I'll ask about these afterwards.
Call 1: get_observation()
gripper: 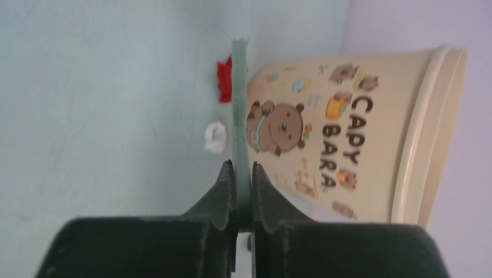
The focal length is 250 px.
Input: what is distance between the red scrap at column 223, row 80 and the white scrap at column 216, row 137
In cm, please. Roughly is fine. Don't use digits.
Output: Eight centimetres.
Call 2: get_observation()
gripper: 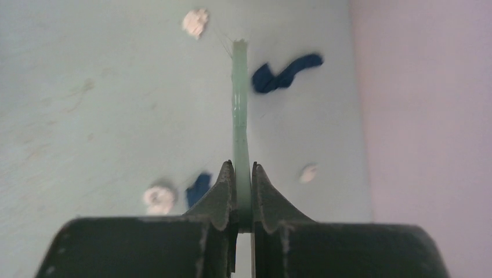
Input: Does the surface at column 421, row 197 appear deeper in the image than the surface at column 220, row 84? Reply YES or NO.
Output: YES.
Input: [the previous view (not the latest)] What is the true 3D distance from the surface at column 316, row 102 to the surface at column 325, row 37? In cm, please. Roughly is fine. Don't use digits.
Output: Thirty-one centimetres.
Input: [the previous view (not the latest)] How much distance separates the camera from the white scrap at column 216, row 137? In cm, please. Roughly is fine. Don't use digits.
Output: Thirty-five centimetres.
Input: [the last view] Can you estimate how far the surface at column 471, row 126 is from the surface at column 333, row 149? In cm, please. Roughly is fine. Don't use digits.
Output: Twenty-two centimetres.
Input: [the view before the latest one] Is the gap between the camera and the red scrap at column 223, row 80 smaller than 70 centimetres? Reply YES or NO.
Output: YES.
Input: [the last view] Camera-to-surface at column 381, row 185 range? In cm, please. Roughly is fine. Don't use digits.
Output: Fifty-seven centimetres.
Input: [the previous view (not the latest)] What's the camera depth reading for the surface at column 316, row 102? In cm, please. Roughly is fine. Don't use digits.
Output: Twenty-eight centimetres.
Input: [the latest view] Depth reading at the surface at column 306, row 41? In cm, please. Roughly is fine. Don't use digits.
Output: Forty-one centimetres.
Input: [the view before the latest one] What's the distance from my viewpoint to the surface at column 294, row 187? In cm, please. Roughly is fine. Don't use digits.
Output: Thirty-two centimetres.
